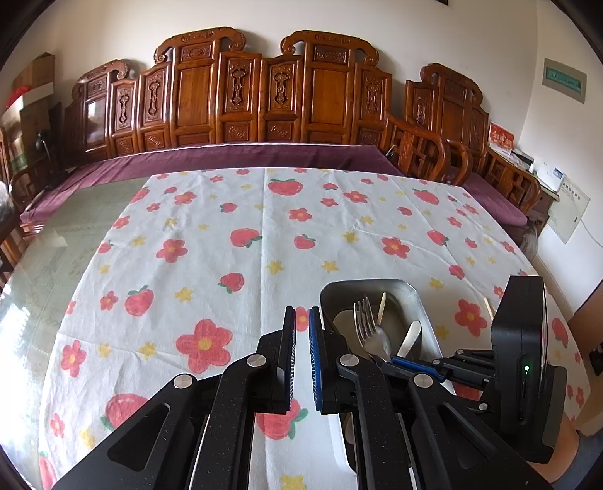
Q: At what distance from the camera does the floral tablecloth located at (264, 232) appear (m)? Leave out the unit.
A: 0.403
Q: Is pixel (437, 307) or is the tray located at (415, 297) the farther one from the camera?
A: pixel (437, 307)
Q: Taking depth into account, what's the distance between the tray located at (415, 297) and the floral tablecloth located at (264, 232) (m)? Leave out the unit.
A: 0.261
Q: depth check: pixel (408, 262) vs pixel (368, 60), which is farther
A: pixel (368, 60)
